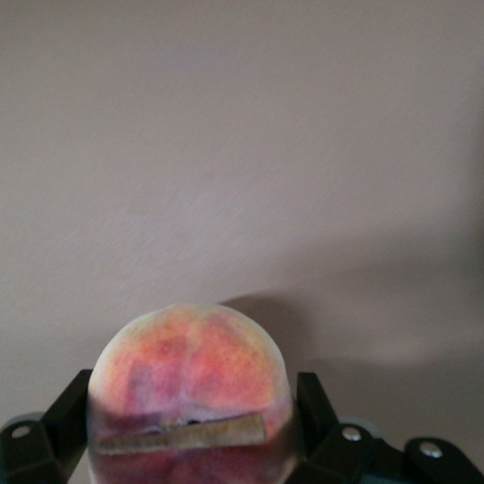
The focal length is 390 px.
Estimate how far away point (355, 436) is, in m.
0.105
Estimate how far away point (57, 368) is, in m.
0.210
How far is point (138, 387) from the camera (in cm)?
11.6
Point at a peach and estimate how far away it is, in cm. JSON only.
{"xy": [188, 367], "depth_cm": 11.7}
